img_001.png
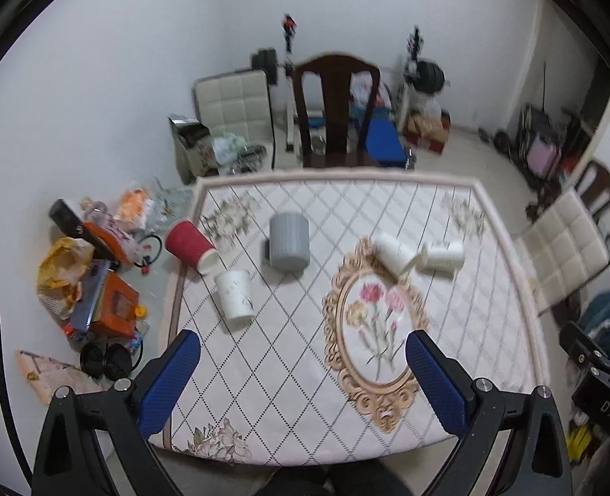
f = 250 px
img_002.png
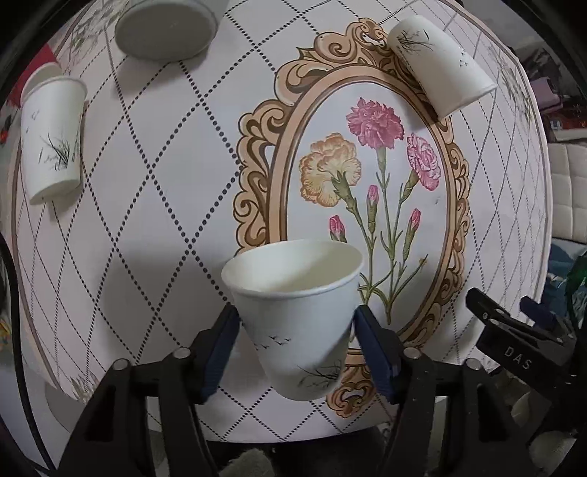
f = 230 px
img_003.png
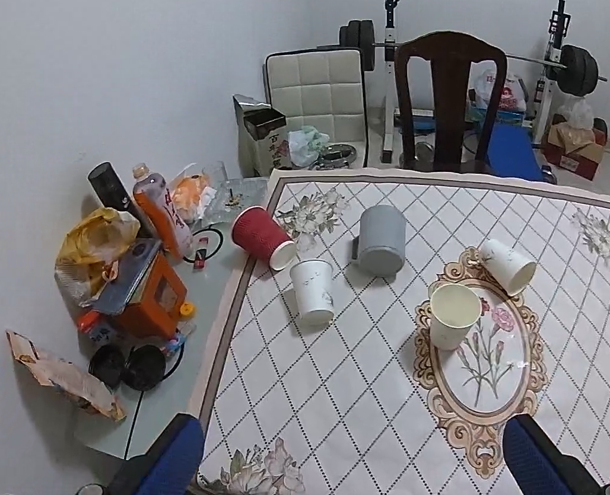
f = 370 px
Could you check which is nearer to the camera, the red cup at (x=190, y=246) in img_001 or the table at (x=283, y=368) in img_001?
table
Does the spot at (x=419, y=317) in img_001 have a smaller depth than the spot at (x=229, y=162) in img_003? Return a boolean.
true
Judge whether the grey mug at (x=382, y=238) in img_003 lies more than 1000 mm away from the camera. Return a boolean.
false
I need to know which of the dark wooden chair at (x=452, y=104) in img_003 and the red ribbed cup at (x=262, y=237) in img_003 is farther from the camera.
dark wooden chair
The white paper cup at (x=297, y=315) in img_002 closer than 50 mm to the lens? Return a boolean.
false
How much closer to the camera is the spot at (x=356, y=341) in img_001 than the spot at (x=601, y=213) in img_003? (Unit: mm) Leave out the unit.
214
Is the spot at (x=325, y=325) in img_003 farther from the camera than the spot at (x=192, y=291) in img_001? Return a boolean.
true
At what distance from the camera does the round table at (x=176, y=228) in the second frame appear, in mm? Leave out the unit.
139
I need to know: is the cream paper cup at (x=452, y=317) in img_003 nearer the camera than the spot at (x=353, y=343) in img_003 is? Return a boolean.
true
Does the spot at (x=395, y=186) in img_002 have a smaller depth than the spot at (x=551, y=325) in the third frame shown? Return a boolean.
true
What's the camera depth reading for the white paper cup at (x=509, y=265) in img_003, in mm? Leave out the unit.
528
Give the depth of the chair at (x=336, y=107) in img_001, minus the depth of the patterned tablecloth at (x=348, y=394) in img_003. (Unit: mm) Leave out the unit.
587
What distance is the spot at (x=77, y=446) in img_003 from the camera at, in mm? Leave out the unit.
535
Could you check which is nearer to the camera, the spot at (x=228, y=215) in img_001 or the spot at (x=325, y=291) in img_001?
spot at (x=325, y=291) in img_001
